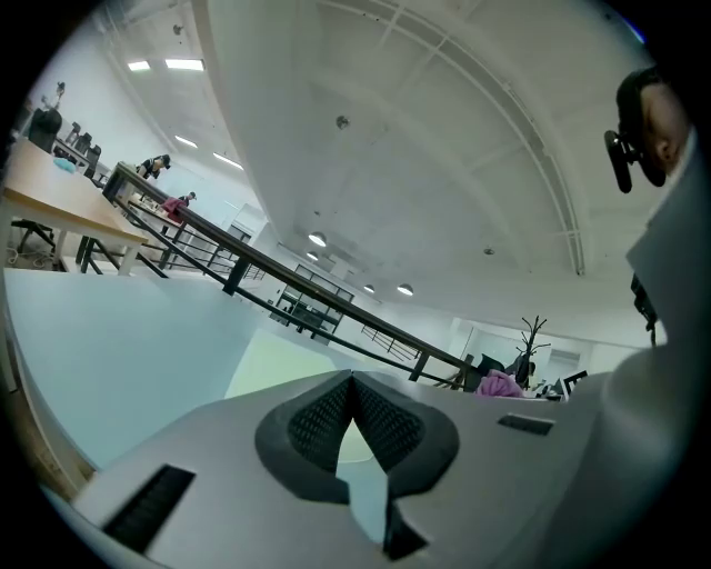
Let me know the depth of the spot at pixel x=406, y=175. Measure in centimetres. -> Roughly 250.5 cm from the viewpoint.
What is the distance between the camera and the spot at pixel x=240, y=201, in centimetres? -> Roughly 415.5 cm from the viewpoint.
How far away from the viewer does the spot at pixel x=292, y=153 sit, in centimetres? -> About 248.0 cm.
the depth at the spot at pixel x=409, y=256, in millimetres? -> I'd say 4359 mm.
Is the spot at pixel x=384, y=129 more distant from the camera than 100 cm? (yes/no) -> Yes
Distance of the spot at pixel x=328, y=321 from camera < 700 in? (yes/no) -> Yes
